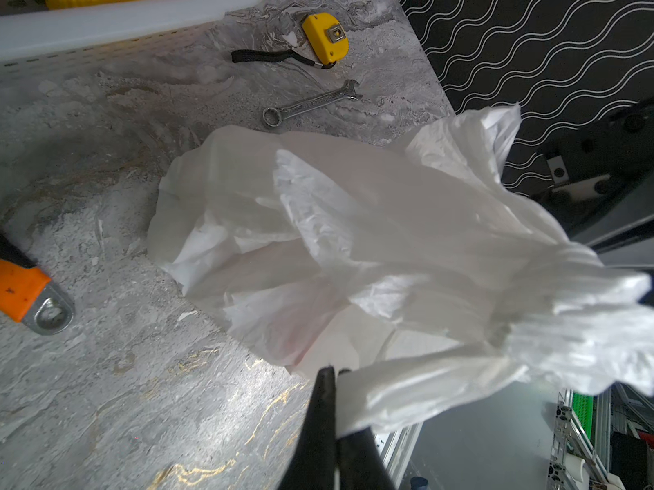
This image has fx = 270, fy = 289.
The distance of the point at (21, 257) from the tape measure near (325, 38) is about 36.5 centimeters.
Comparing how far the point at (352, 39) and the tape measure near (325, 38) are from the camera, the farther is the point at (352, 39).
In terms of distance to the camera, between the point at (249, 395) and the point at (115, 155) the larger belongs to the point at (249, 395).
Measured from the camera, the farther of the point at (632, 214) and the point at (148, 395) is the point at (148, 395).
